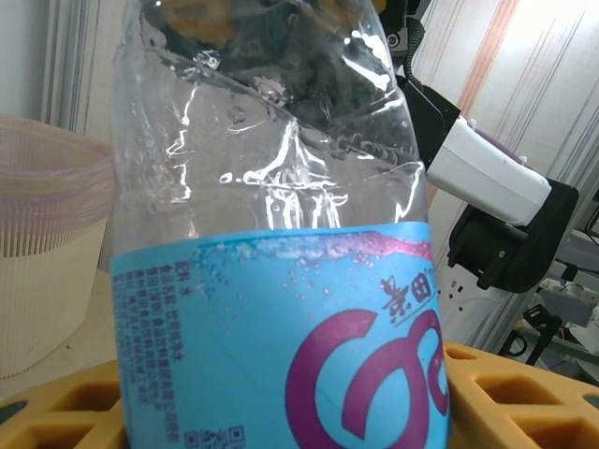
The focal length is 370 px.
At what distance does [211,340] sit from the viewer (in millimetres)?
50

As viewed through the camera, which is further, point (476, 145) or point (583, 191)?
point (583, 191)

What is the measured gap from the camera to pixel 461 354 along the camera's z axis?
8.0cm

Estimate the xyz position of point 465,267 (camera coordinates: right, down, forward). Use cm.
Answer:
(19.8, 5.3, 42.3)

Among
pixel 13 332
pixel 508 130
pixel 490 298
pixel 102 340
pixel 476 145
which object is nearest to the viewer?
pixel 476 145

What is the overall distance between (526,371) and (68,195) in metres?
0.488

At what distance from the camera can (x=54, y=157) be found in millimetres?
616

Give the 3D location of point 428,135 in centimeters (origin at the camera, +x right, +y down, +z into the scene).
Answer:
(9.4, -6.2, 25.7)

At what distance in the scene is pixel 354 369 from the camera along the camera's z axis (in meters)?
0.052

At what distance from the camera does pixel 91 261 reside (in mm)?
535

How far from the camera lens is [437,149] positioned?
10.74 inches

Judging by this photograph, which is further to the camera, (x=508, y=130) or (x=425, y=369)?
(x=508, y=130)

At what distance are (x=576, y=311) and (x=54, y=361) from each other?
1330 mm

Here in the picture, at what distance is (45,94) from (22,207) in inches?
19.01

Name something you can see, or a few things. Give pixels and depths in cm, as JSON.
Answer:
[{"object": "bottle", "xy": [271, 280], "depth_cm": 5.2}]

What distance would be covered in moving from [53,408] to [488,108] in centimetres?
76.4

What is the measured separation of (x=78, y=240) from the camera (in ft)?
1.595

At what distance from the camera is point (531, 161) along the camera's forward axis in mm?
684
